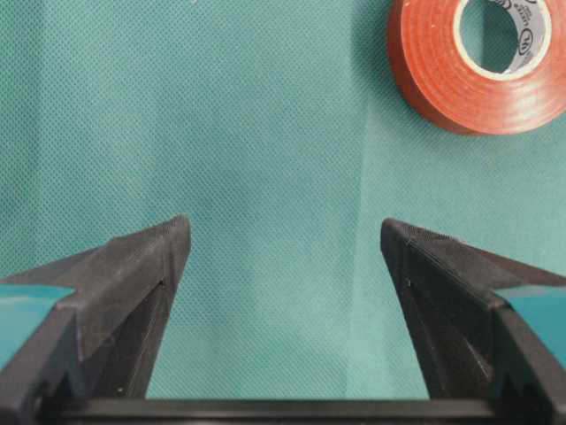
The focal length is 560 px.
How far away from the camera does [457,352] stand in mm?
128

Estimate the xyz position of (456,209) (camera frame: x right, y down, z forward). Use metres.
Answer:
(0.071, 0.000, 0.218)

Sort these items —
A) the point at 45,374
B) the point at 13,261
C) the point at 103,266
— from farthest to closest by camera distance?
the point at 13,261 > the point at 103,266 > the point at 45,374

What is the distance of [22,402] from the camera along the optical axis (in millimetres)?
77

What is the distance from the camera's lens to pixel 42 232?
0.656ft

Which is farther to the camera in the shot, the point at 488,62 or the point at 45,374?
the point at 488,62

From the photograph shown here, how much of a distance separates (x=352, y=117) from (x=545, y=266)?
0.322 ft

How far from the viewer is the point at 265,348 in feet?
0.697

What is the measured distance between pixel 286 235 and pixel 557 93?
11.0cm

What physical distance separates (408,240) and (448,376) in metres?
0.034

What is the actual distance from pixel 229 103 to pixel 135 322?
0.098 meters

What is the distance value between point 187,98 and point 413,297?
11.0cm

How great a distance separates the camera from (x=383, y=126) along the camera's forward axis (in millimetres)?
212

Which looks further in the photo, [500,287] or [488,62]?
[488,62]

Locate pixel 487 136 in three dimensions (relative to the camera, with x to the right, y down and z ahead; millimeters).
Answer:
(83, -28, 217)

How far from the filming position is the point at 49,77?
198mm

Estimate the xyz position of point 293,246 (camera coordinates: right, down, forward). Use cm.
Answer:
(0.7, 1.4, 21.1)

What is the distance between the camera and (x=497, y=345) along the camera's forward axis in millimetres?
96

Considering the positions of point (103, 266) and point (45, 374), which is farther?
point (103, 266)

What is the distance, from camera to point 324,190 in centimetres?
21.1

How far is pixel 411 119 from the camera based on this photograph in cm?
21.4

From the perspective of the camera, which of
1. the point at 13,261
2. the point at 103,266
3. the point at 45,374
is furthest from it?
the point at 13,261

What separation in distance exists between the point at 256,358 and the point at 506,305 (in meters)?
0.131
